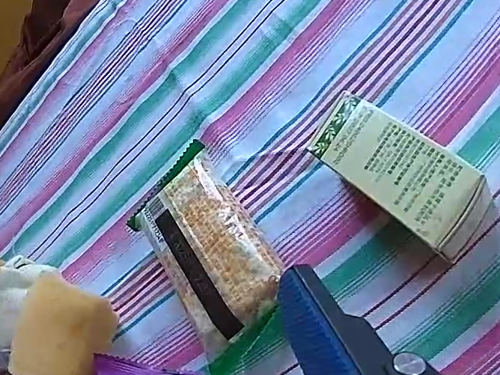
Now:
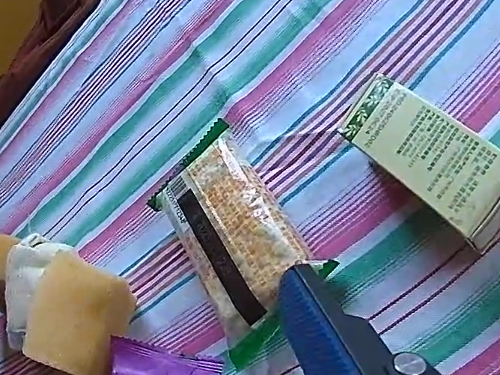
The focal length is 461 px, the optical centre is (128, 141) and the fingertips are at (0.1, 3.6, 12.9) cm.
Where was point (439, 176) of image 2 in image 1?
[406, 190]
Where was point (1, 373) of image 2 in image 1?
out of view
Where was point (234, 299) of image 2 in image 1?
[212, 314]
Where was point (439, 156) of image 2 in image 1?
[406, 171]
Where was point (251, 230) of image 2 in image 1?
[226, 248]
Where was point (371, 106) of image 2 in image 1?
[339, 124]
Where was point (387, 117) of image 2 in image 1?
[354, 134]
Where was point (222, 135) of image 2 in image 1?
[198, 155]
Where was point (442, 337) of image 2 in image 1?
[417, 345]
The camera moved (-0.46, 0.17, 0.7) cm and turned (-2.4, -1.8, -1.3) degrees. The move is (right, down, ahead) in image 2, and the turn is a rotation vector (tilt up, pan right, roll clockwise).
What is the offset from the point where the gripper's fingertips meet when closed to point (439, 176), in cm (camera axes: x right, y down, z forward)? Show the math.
In image 1: (406, 190)
Lens distortion: too large to triangulate
Depth by eye ≈ 12.9 cm
Right of the camera ≈ 10.5 cm
Down from the camera ≈ 1.2 cm
Offset = (right, down, depth) − fingertips = (10.5, 1.2, 12.9) − (0.1, 3.6, 12.9) = (10.4, -2.4, 0.0) cm
If I closed now, would that point be between the fingertips? no
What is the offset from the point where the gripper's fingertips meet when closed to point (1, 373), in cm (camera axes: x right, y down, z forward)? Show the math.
In image 1: out of view, so can't triangulate
Depth by eye ≈ 32.5 cm
Right of the camera ≈ -10.1 cm
Down from the camera ≈ 18.5 cm
Offset = (right, down, depth) − fingertips = (-10.1, 18.5, 32.5) − (0.1, 3.6, 12.9) = (-10.2, 14.9, 19.6) cm
If I closed now, would that point be between the fingertips? no
